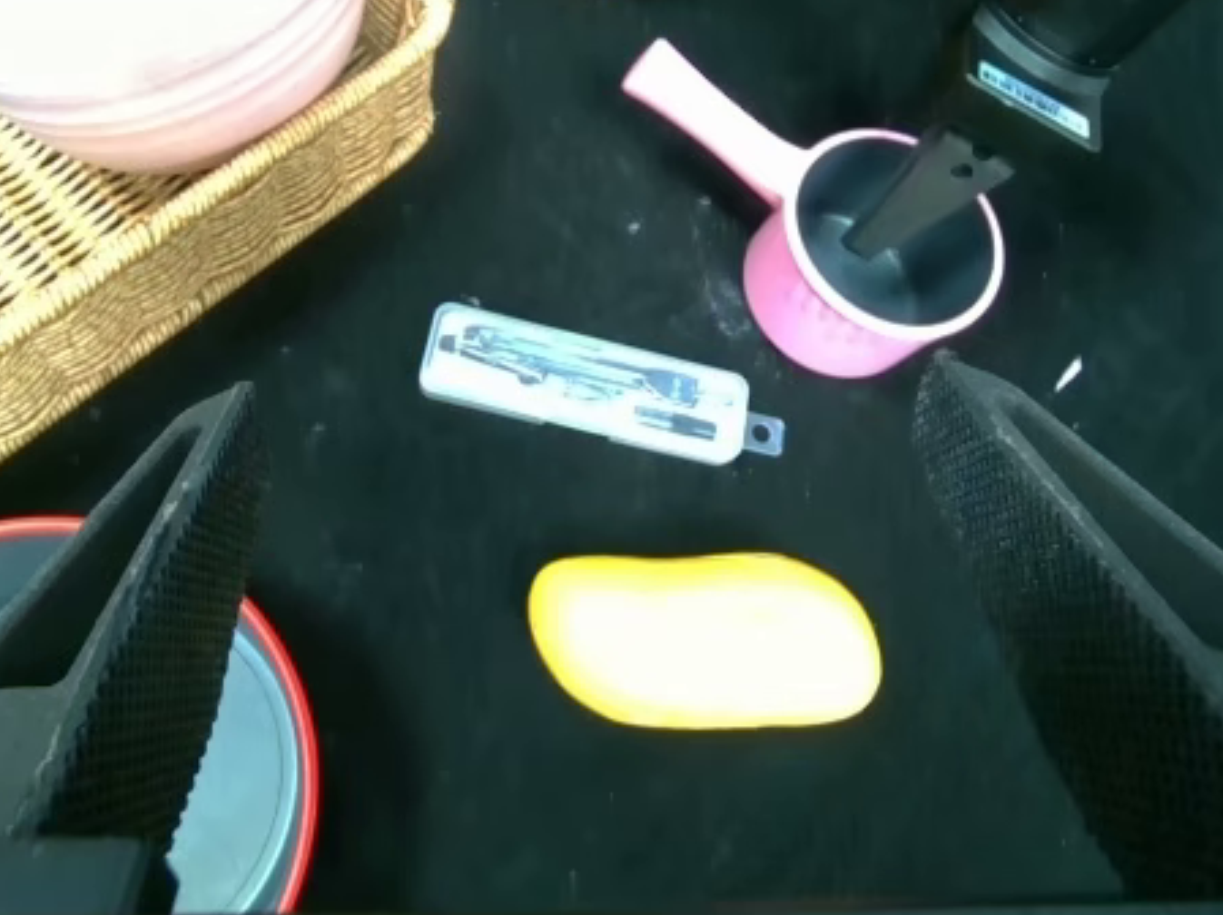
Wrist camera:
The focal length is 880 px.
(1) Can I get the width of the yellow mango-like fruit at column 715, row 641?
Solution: approx. 5.5 cm
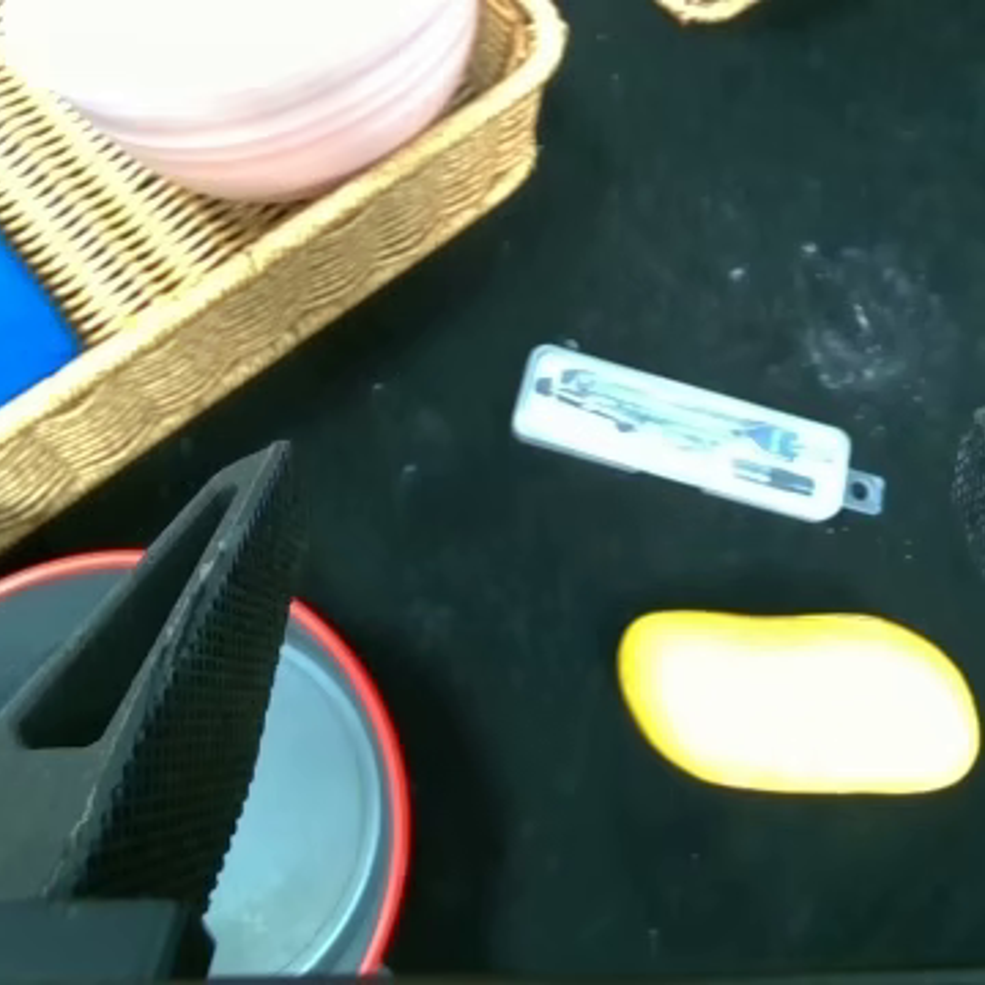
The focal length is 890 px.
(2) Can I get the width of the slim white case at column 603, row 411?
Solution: approx. 3.7 cm
